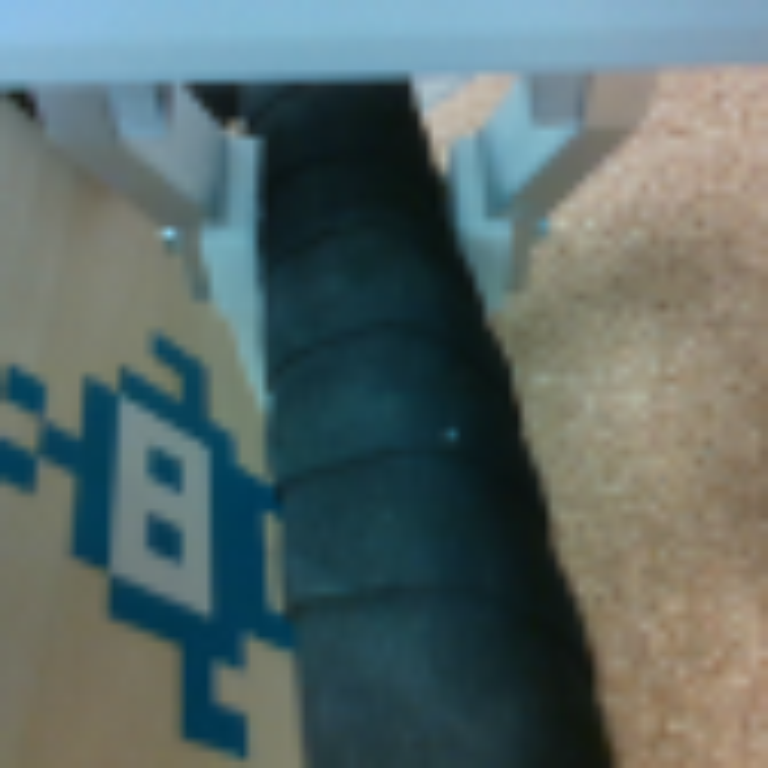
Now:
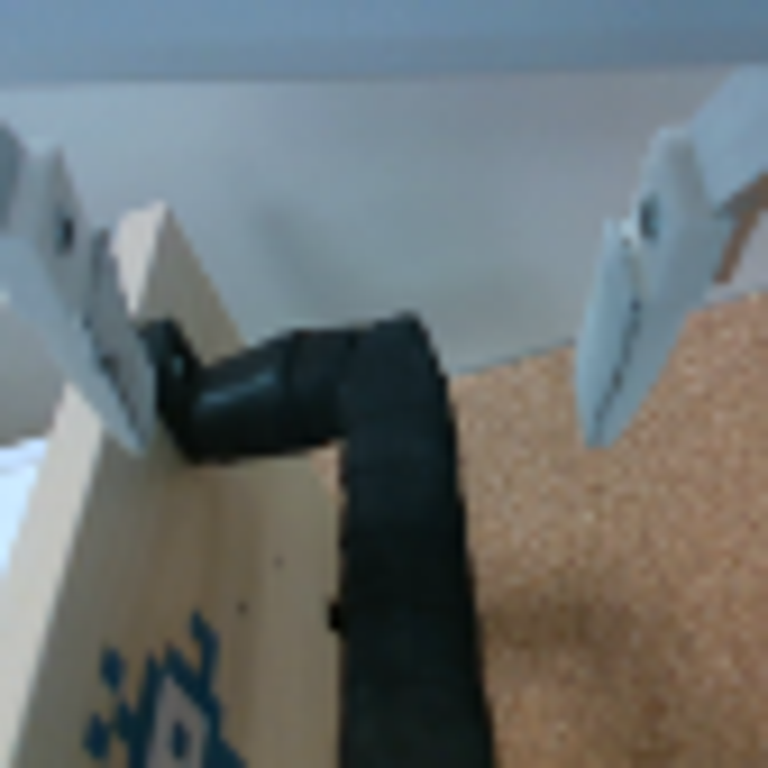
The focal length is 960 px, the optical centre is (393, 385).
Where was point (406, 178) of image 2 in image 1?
out of view
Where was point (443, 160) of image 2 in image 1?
out of view
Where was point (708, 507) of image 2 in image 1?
out of view
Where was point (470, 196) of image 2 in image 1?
out of view
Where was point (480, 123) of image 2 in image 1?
out of view
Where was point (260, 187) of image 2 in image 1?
out of view
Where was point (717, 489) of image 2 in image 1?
out of view
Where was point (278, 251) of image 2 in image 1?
out of view
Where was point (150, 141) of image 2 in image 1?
out of view
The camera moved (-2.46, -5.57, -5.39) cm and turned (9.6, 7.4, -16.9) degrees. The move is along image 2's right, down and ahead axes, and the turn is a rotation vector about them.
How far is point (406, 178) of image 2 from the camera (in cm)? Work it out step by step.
Same point in image 1: out of view, so can't triangulate
Depth by eye ≈ 40.6 cm
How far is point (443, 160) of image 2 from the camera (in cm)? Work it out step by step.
Same point in image 1: out of view, so can't triangulate
Depth by eye ≈ 40.1 cm
